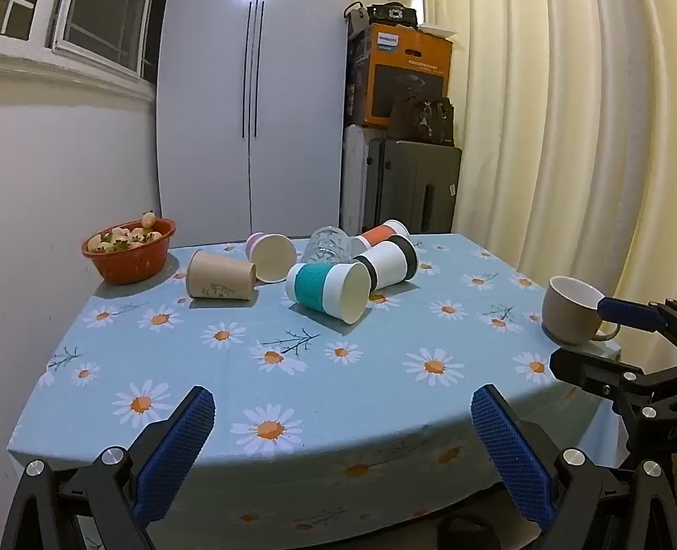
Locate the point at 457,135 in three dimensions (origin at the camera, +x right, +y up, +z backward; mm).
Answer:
(555, 667, -1355)

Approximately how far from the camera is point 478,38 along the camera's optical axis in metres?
1.049

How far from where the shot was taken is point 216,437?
231 mm

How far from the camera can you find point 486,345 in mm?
364

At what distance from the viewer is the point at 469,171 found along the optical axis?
4.286 feet

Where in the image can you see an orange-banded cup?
(381, 232)

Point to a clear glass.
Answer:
(328, 244)

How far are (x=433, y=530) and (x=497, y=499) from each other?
16.6 centimetres

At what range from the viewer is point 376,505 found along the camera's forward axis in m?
0.303

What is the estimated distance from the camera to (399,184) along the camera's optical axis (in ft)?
4.371

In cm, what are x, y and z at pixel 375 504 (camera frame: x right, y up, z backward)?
(4.2, -26.1, -30.0)

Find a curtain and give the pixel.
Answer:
[605, 133]

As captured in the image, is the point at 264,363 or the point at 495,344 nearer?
the point at 264,363

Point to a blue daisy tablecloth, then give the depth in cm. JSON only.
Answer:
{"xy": [291, 368], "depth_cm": 32.0}

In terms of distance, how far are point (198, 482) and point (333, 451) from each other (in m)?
0.120

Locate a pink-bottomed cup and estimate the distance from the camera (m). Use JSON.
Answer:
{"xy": [272, 257], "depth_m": 0.482}

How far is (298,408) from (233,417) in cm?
6.0

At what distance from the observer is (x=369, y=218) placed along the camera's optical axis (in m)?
1.558

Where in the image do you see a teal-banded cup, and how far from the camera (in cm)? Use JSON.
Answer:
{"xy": [331, 291], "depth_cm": 37.3}

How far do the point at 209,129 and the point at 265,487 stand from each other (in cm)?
166.6

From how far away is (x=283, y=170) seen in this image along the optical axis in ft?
5.462

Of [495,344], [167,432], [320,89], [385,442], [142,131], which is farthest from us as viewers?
[320,89]

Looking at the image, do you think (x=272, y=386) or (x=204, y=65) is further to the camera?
(x=204, y=65)
